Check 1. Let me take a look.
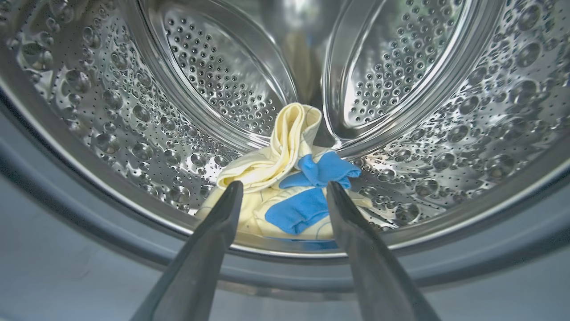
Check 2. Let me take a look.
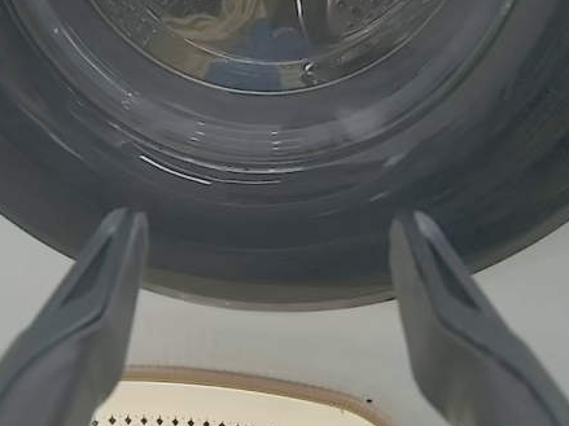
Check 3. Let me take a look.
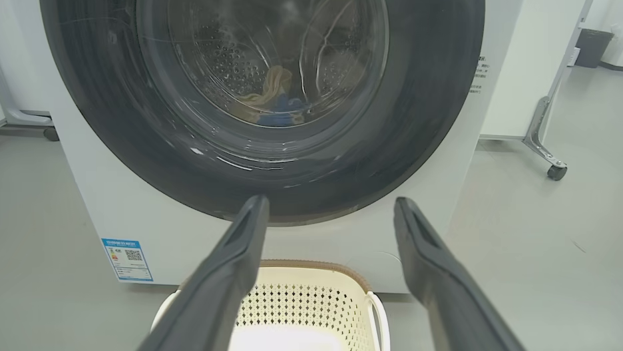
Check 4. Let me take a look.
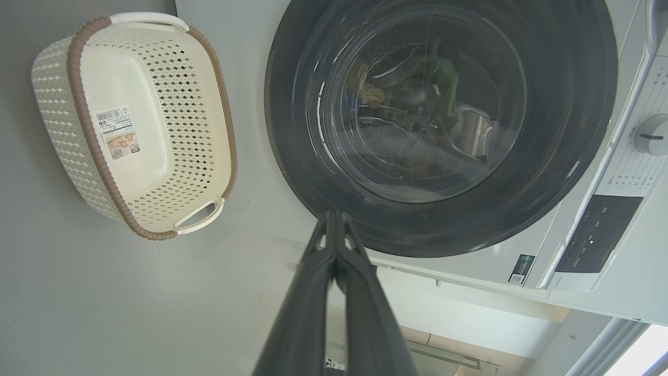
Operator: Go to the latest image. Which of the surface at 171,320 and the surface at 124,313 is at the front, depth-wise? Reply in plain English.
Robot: That would be the surface at 124,313.
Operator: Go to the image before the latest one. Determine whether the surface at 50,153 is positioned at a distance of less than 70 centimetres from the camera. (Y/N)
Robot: N.
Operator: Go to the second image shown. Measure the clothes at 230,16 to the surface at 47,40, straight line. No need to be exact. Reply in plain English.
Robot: My estimate is 12 centimetres.
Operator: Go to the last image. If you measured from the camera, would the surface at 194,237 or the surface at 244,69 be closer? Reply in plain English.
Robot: Should be the surface at 244,69.
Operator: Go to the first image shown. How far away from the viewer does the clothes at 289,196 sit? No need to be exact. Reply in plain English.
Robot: Somewhere near 23 centimetres.
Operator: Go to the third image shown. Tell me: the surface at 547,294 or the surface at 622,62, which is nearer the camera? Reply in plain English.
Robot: The closer one is the surface at 547,294.
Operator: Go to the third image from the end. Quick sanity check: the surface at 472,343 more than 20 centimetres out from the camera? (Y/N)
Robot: N.
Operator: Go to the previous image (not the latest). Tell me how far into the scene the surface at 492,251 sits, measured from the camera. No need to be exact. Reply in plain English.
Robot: It's 78 centimetres away.
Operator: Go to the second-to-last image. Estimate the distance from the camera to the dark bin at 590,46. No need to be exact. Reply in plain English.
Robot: It's about 259 centimetres away.
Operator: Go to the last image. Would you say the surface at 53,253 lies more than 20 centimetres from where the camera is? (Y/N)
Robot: Y.
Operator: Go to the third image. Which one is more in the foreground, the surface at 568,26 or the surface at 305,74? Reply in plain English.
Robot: Should be the surface at 305,74.
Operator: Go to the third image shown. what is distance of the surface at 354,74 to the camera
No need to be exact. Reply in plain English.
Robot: 43 centimetres or so.
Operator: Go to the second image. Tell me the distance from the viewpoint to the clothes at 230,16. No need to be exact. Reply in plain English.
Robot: Around 41 centimetres.
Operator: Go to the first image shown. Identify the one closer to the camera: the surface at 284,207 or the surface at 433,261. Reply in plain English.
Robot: The surface at 433,261, it seems.
